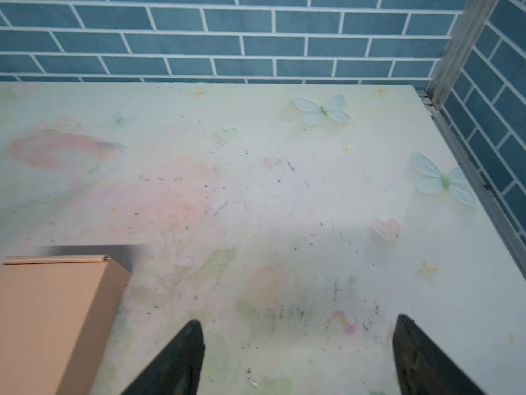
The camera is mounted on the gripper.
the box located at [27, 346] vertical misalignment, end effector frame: 12 cm down
